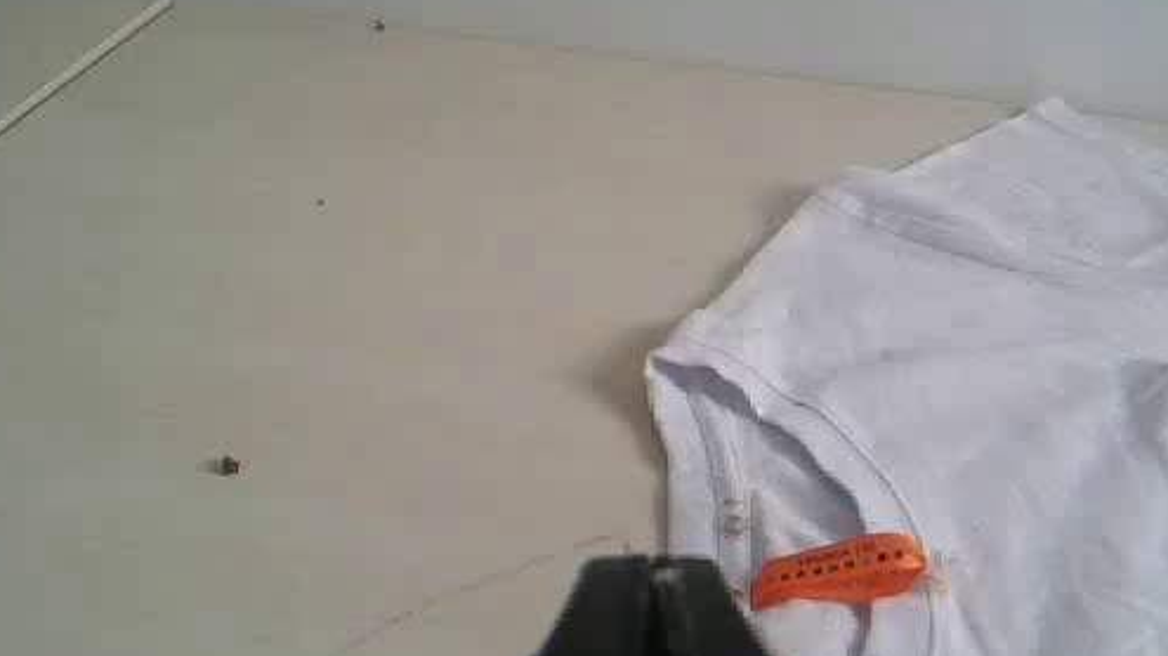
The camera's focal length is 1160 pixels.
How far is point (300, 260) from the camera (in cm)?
47.0
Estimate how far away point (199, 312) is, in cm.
43.7
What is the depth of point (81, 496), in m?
0.357
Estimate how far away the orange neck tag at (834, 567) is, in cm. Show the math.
Real size ≈ 1.7 cm
Edge pixels: (828, 545), (844, 602)
Size in pixels = √((844 - 828)² + (602 - 545)²) = 59 px
Depth = focal length · real size / size in pixels = 1160 · 1.7 / 59 = 33.4 cm
